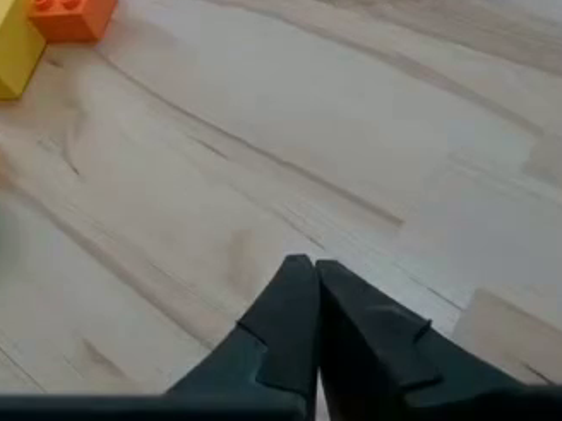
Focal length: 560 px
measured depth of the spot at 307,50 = 24.2 cm
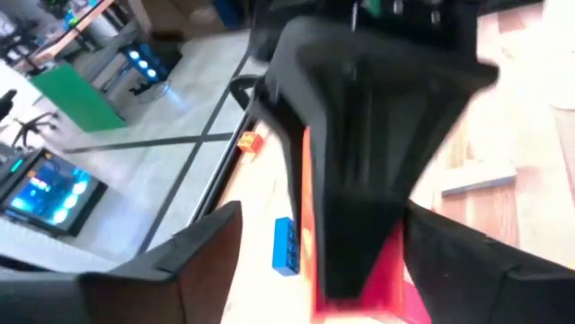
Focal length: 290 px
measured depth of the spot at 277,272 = 37.0 cm
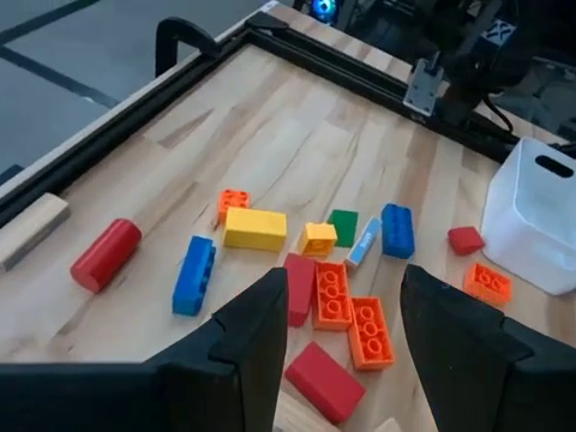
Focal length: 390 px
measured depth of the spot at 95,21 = 217.0 cm
